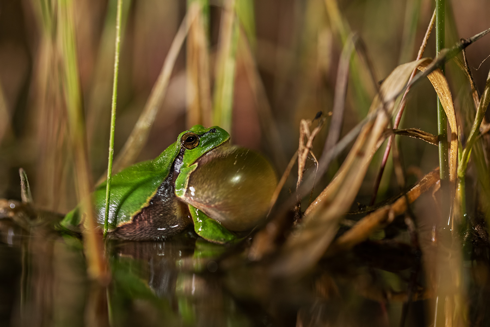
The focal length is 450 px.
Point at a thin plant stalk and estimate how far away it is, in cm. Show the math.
Position in the image: (401, 111)
Opposite edges: (372, 205), (434, 10)
Size in pixels = √((434 − 372)² + (205 − 10)²) = 205 px
Real size ≈ 4.6 cm
Distance from the camera = focal length × real size ÷ size in pixels = 450 × 4.6 ÷ 205 = 10.1 cm
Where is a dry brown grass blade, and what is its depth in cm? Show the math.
Position in the image: (341, 185)
Opposite edges: (290, 273), (414, 61)
Size in pixels = √((414 − 290)² + (273 − 61)²) = 246 px
Real size ≈ 4.5 cm
Distance from the camera = focal length × real size ÷ size in pixels = 450 × 4.5 ÷ 246 = 8.2 cm
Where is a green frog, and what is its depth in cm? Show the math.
Position in the image: (187, 192)
Opposite edges: (61, 223), (275, 174)
Size in pixels = √((275 − 61)² + (223 − 174)²) = 220 px
Real size ≈ 5.4 cm
Distance from the camera = focal length × real size ÷ size in pixels = 450 × 5.4 ÷ 220 = 11.0 cm
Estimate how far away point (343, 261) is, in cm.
9.1
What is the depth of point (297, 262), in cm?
8.3
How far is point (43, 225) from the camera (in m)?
0.116
